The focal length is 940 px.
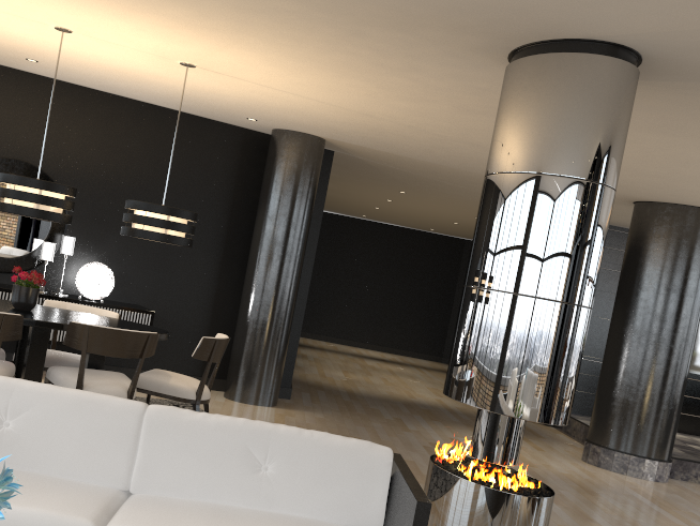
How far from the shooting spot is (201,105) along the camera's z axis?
29.3 feet

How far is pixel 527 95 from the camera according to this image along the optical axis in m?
4.77

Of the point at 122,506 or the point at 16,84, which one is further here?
the point at 16,84

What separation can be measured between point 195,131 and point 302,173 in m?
1.18

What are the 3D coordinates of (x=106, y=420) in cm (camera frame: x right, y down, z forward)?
(-91, 59, 349)

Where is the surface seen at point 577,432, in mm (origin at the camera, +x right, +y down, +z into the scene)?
(2799, 2080, 11491)

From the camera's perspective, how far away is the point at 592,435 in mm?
9647

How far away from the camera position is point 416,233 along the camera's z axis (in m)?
20.4

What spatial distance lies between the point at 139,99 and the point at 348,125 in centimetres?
219

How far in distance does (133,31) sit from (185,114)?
3229 millimetres

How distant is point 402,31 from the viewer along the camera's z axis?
5.07 metres

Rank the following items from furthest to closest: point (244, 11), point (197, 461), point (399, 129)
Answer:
point (399, 129), point (244, 11), point (197, 461)

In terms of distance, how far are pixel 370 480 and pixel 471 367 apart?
4.47 feet

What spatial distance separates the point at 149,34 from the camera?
6336 millimetres

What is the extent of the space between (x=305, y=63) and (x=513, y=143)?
78.5 inches

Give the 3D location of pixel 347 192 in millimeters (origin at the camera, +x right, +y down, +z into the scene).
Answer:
(-41, -1095, 14866)

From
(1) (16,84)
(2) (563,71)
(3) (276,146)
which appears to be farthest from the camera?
(3) (276,146)

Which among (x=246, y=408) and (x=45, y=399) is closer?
(x=45, y=399)

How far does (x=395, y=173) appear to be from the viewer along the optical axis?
1123 cm

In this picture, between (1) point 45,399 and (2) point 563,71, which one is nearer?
(1) point 45,399

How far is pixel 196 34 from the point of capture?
6.07 meters

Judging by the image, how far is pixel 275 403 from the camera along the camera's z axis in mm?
9521

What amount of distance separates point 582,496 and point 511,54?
13.6ft
